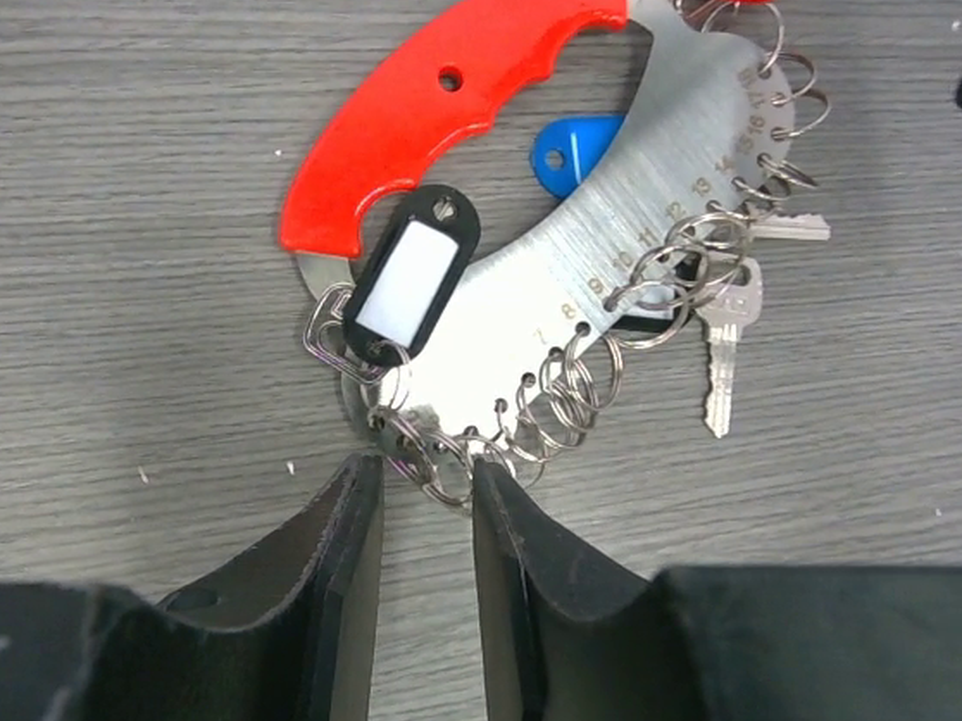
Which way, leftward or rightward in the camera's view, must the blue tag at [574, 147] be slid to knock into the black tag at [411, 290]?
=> leftward
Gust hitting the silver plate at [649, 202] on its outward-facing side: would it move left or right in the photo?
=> left
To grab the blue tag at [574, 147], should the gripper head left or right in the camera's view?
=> right
